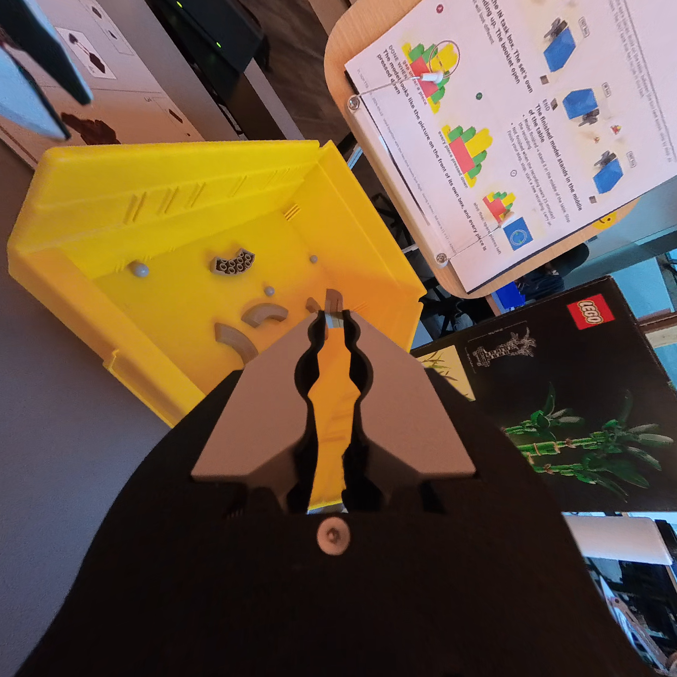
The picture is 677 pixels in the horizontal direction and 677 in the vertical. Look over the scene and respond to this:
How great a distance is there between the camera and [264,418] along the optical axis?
7.8cm

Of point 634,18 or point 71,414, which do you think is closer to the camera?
point 71,414

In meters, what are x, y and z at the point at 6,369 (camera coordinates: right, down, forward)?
(-0.175, 0.016, 0.150)

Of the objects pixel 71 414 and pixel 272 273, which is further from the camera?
pixel 272 273

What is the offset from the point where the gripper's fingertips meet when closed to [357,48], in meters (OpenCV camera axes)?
(0.021, -0.291, 0.145)

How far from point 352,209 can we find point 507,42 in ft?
0.693

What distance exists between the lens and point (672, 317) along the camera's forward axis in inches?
87.08

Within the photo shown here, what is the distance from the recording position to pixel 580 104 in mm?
287

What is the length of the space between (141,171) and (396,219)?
257.2cm

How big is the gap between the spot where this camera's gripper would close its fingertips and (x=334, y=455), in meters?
0.106

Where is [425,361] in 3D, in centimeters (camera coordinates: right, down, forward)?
(10.5, 2.8, 34.2)

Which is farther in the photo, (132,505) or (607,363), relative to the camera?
(607,363)

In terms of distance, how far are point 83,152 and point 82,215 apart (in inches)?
1.40

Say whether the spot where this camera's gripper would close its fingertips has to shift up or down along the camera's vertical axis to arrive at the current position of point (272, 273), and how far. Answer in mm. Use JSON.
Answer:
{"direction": "up", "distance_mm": 60}

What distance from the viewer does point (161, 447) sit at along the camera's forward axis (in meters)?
0.070

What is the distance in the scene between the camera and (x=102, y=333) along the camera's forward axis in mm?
145

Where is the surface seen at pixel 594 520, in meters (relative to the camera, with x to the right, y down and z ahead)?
(0.522, 0.372, 0.579)

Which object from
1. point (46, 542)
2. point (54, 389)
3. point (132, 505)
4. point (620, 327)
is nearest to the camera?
point (132, 505)

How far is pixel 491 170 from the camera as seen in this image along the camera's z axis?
318 millimetres

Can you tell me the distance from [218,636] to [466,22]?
44.9 centimetres

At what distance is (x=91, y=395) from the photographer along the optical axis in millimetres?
171

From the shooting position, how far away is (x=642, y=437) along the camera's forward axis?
0.231 m

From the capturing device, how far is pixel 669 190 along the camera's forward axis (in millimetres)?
3114

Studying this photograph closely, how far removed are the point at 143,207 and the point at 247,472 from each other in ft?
0.582

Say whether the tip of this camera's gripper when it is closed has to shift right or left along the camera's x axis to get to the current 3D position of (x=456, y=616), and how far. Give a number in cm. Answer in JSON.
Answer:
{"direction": "right", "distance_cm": 1.9}

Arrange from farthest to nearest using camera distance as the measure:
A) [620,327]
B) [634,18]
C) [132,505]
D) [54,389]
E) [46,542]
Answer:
1. [634,18]
2. [620,327]
3. [54,389]
4. [46,542]
5. [132,505]

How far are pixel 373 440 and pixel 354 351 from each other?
3.9 centimetres
